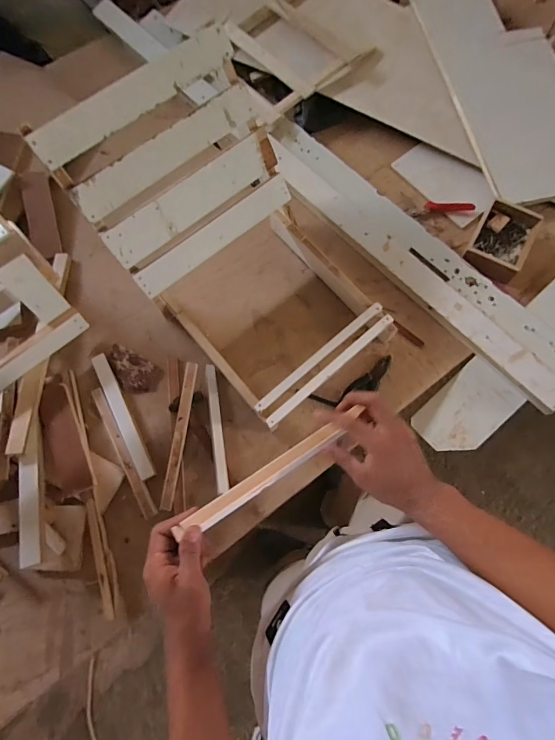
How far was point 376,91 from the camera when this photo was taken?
87.1cm

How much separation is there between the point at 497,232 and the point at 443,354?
0.924ft

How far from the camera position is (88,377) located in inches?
28.58

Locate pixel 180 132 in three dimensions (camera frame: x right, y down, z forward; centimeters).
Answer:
(-15.0, -36.7, 59.1)

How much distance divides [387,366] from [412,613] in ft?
1.448

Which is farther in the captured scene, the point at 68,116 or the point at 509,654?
the point at 68,116

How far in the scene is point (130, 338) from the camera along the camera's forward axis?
753 mm

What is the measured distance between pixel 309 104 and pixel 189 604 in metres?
0.973

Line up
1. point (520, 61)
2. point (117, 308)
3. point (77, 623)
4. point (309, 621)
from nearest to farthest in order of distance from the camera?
point (309, 621), point (77, 623), point (117, 308), point (520, 61)

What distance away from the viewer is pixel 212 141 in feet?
2.043

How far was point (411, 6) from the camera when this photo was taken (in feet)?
3.044

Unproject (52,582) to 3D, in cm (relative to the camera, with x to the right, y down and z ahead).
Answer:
(-37.6, 35.5, 63.9)

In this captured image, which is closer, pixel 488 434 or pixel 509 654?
pixel 509 654

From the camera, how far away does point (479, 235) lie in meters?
0.782

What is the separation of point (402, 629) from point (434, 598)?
52 millimetres

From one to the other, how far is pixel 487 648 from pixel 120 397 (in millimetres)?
633

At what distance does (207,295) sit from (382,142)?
1.819 feet

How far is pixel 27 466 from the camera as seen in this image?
643 mm

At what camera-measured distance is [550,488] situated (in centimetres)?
134.2

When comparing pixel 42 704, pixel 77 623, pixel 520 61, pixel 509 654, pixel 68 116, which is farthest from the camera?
pixel 42 704

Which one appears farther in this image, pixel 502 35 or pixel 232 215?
pixel 502 35

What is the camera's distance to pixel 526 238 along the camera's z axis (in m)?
0.780

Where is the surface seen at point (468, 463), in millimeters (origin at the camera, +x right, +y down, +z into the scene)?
(697, 340, 1396)
